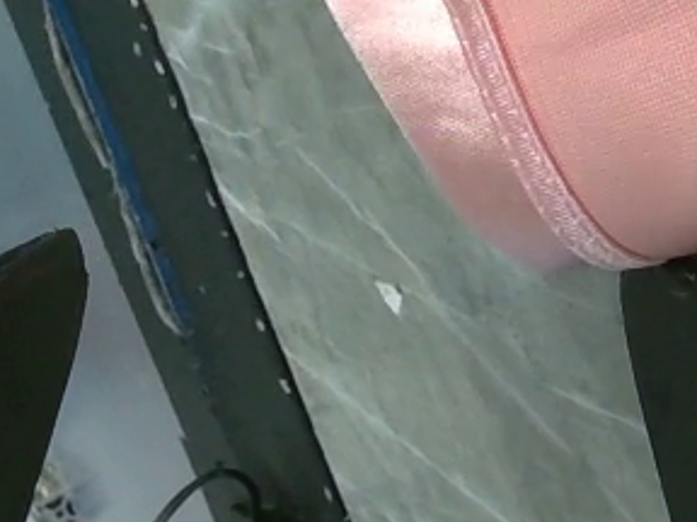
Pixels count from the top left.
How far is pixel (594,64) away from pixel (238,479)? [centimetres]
27.9 centimetres
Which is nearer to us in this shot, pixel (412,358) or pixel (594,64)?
pixel (594,64)
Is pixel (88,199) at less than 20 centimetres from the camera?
no
